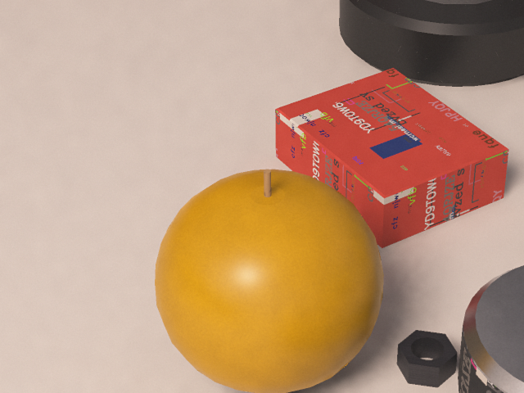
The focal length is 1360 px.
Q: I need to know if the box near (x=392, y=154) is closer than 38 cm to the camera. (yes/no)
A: no
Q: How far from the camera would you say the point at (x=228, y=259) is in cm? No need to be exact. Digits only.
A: 46
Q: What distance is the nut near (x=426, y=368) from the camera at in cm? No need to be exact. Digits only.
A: 50
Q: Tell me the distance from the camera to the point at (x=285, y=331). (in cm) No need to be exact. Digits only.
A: 46
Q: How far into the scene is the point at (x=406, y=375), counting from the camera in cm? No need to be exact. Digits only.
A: 51
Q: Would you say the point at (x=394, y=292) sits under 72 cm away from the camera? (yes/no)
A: yes
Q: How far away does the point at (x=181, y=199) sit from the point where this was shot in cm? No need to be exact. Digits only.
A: 60
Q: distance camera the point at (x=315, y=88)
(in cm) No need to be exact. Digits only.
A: 68
